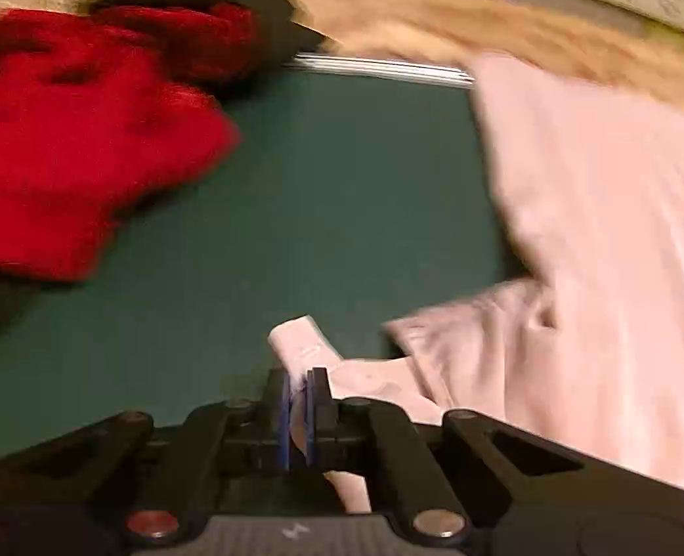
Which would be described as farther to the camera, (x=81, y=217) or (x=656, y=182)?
(x=656, y=182)

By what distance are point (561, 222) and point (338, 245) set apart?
160mm

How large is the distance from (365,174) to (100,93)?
0.599 feet

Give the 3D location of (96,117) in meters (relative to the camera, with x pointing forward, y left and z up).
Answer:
(0.256, 0.147, 0.097)

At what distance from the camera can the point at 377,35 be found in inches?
19.40

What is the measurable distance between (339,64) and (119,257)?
0.257 m

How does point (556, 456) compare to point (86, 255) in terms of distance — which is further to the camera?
point (86, 255)

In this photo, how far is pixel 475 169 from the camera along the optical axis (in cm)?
33.5

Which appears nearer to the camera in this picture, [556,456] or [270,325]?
[556,456]

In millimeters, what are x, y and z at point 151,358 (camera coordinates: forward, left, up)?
(228, 94, -41)

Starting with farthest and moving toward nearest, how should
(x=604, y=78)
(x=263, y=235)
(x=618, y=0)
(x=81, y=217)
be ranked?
1. (x=618, y=0)
2. (x=604, y=78)
3. (x=263, y=235)
4. (x=81, y=217)

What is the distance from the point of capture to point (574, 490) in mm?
66

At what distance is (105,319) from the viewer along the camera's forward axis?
0.237 m

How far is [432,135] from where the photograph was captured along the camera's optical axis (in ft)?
1.159

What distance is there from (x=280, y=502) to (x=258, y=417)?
9.5 centimetres

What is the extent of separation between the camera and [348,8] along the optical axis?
533 mm

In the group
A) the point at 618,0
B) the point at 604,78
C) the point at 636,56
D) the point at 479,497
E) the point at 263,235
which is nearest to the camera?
the point at 479,497

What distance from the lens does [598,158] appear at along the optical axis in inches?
14.38

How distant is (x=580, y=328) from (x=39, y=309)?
31.2 centimetres

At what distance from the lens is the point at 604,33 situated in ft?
2.012

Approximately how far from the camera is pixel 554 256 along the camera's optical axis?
0.966 feet

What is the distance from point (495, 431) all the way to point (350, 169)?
0.257 meters

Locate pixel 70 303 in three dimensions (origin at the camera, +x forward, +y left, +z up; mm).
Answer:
(240, 149, -15)
